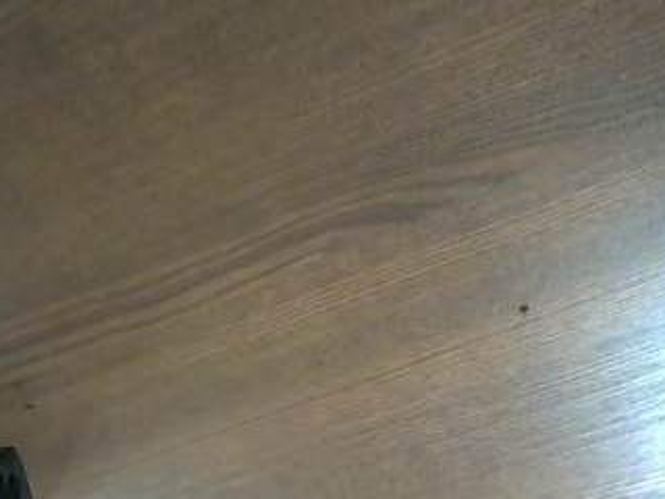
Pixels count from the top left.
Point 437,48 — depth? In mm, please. 331
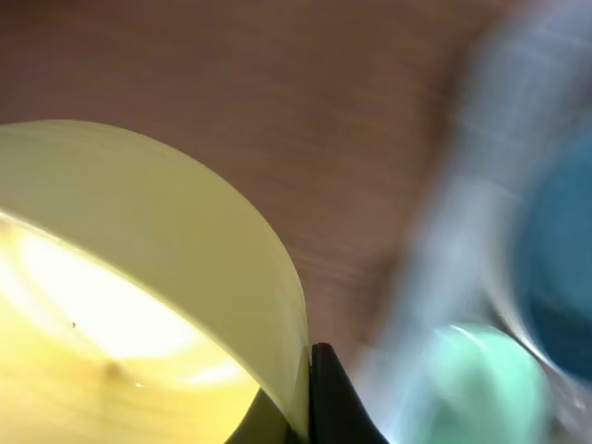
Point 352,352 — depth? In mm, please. 342
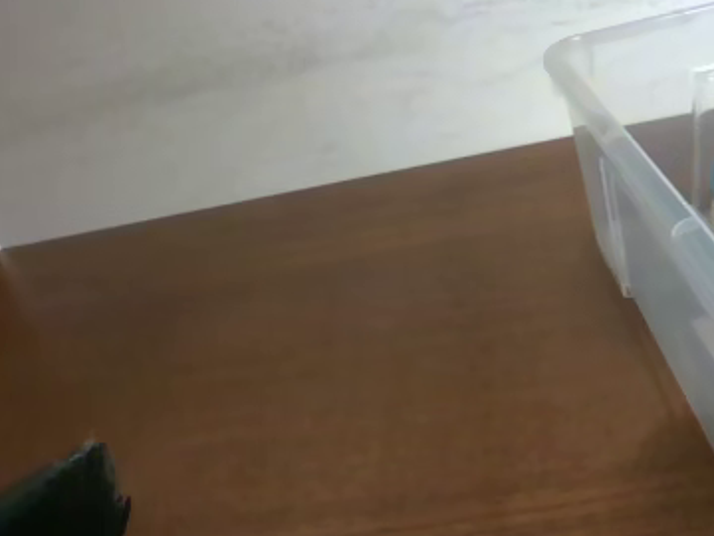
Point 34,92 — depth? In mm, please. 660
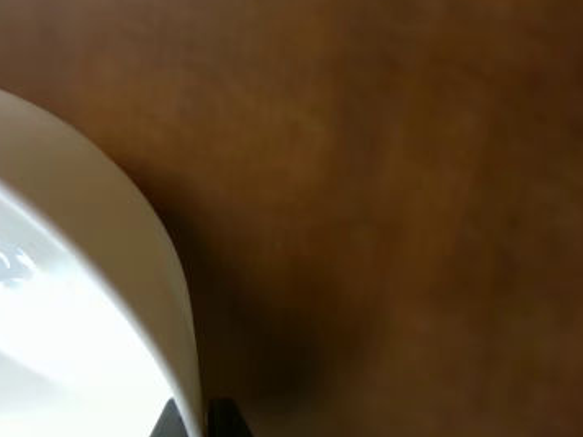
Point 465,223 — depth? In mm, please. 111
